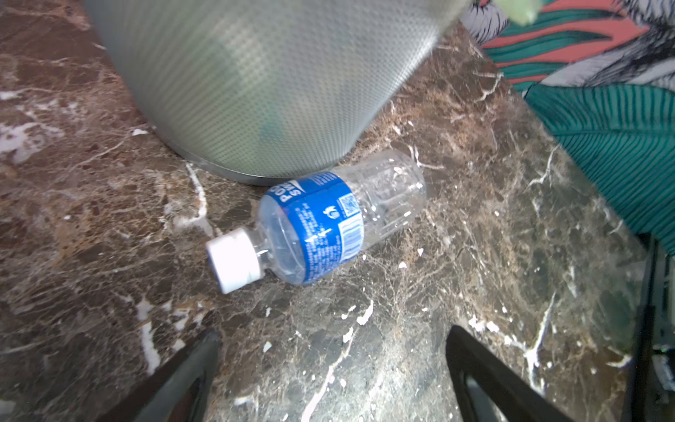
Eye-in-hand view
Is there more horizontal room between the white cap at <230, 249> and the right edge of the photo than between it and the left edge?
Yes.

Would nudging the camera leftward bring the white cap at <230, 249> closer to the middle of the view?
Yes.

